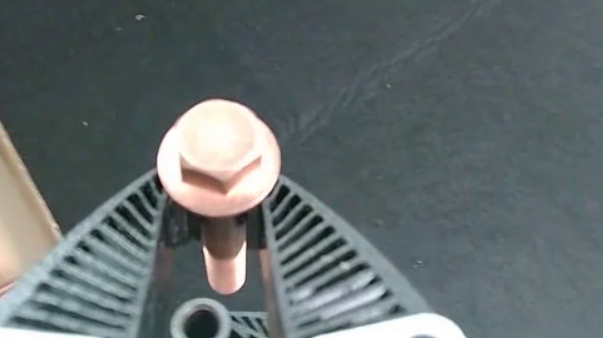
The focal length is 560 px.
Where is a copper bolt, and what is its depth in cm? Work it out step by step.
Position in the image: (218, 159)
Edges: (188, 211), (280, 168)
Span in pixels = √((280 - 188)² + (211 - 168)²) = 102 px
Real span ≈ 1.9 cm
Depth = focal length × real span / span in pixels = 560 × 1.9 / 102 = 10.4 cm
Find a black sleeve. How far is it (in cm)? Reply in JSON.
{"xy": [199, 326], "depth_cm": 17.7}
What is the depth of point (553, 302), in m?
0.33
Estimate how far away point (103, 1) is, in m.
0.40
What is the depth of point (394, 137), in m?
0.37
